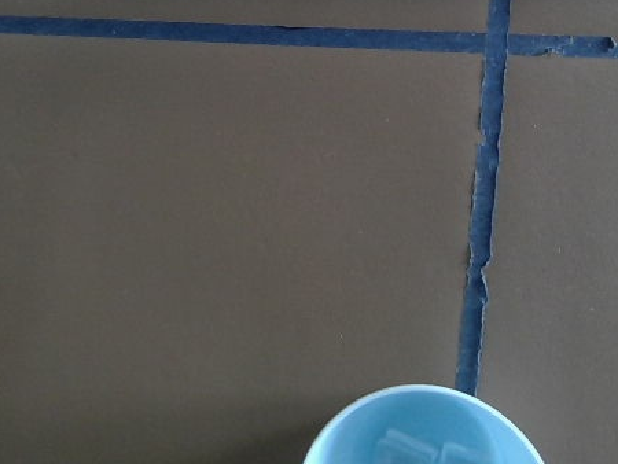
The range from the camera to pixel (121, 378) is 12 in.
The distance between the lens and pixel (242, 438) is 11 in.
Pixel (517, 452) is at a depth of 9 in.
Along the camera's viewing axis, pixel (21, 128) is 13 in out.
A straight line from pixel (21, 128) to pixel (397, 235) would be 8 in long.
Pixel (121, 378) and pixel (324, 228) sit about 5 in from each other.
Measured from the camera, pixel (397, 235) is 11 in away.
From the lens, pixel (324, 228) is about 11 in away.
